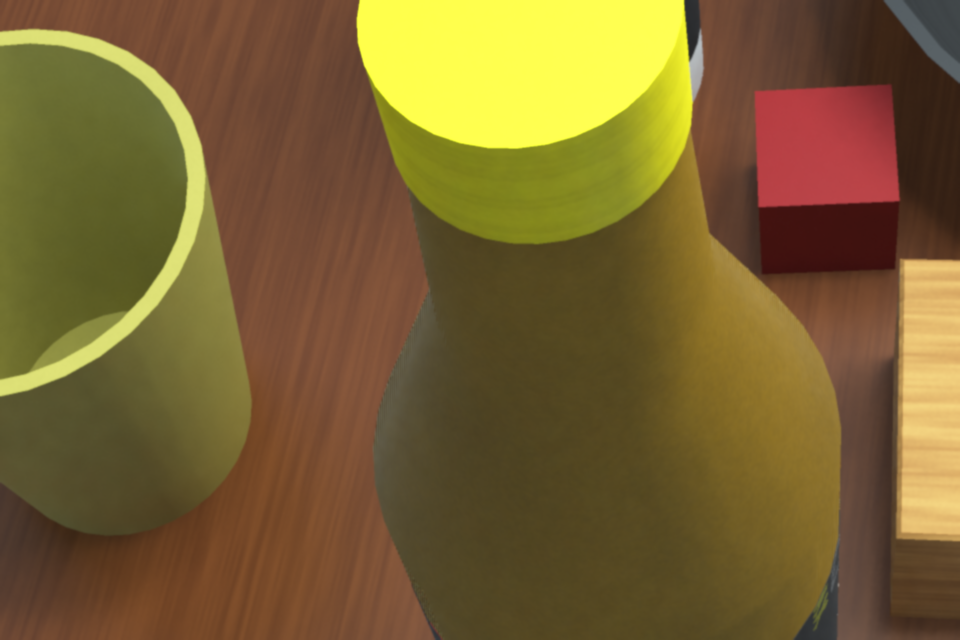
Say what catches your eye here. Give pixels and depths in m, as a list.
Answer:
- cup (85,268): 0.448 m

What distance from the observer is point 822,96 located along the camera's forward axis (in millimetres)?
436

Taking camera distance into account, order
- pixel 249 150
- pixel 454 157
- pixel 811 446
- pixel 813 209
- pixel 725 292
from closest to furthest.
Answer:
pixel 454 157 < pixel 725 292 < pixel 811 446 < pixel 813 209 < pixel 249 150

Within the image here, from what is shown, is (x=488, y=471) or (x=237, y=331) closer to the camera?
(x=488, y=471)

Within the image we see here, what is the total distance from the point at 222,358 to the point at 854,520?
0.123 m

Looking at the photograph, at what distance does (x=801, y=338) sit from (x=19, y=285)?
8.32 inches

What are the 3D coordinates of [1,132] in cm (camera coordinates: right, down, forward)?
(-8.9, -3.5, 41.4)

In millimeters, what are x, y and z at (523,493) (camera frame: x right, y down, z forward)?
(5, 20, 253)

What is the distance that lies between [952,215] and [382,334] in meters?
0.118

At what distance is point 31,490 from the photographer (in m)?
0.415

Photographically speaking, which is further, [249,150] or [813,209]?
[249,150]

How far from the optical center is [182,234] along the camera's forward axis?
37.2 cm

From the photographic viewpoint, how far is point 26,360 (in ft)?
1.493

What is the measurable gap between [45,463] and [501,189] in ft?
0.695

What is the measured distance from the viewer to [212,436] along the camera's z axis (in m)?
0.424

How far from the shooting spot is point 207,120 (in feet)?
1.594

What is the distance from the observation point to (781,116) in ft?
1.428

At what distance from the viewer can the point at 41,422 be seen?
1.235ft
